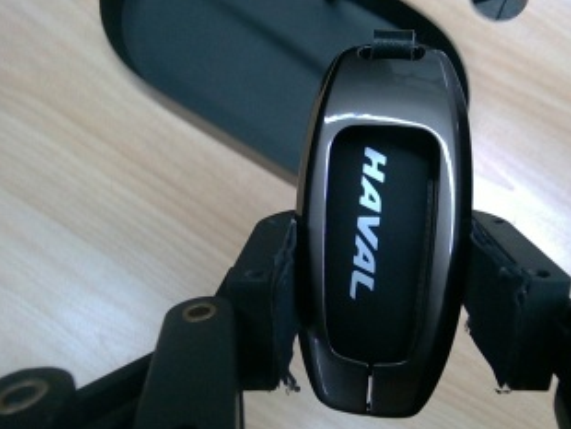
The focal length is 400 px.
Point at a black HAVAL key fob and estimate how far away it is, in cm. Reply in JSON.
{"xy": [384, 212], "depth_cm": 9.1}
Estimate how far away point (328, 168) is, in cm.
9.0
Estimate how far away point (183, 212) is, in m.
0.322
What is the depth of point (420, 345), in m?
0.093
